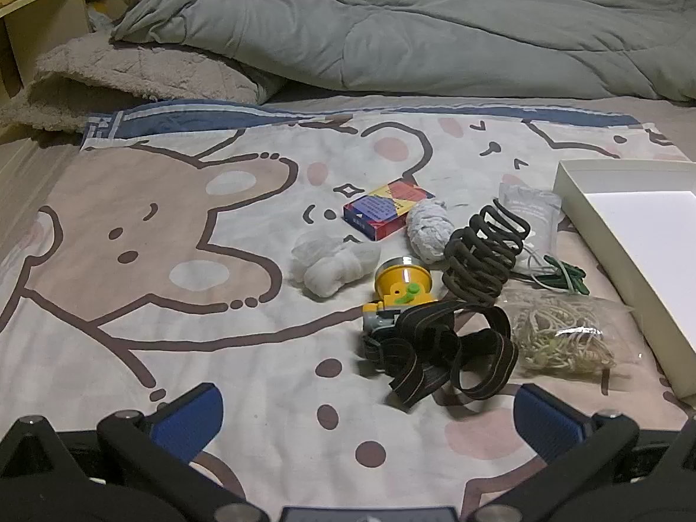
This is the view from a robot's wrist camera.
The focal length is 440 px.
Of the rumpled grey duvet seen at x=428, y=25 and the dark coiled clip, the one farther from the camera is the rumpled grey duvet.
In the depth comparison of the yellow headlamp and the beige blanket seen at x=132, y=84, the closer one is the yellow headlamp.
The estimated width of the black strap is 6.4 cm.
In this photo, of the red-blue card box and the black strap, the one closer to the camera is the black strap.
